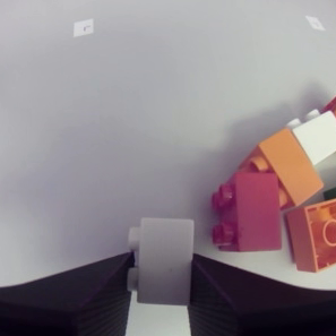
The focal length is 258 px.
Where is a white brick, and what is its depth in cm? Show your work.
Pixel: (163, 260)
Opposite edges: (159, 304), (161, 218)
Apparent span = sqrt((161 - 159)**2 + (304 - 218)**2) = 86 px
Actual span ~ 3.1 cm
Depth = focal length * actual span / apparent span = 258 * 3.1 / 86 = 9.3 cm
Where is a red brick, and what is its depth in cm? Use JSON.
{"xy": [245, 209], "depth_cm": 9.6}
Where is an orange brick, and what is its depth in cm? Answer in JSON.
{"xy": [291, 164], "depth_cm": 10.0}
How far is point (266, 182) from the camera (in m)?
0.098
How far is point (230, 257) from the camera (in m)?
0.122
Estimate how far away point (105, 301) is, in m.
0.061
